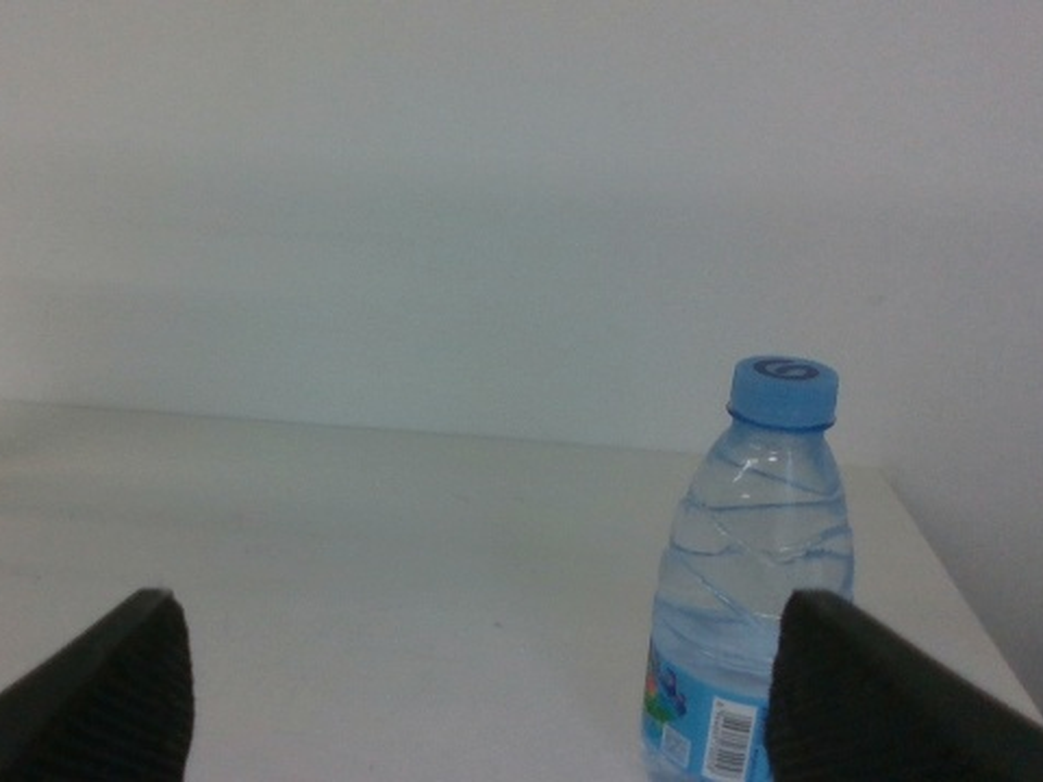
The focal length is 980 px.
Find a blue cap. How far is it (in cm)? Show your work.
Position in the image: (781, 387)
Edges: (733, 386), (834, 399)
Size in the image = sqrt((834 - 733)**2 + (399 - 386)**2) = 102 px
Real size ~ 3.0 cm
Distance = focal length * real size / size in the image = 980 * 3.0 / 102 = 28.8 cm
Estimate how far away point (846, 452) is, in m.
0.642
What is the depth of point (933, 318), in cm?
60.3
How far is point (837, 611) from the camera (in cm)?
10.8
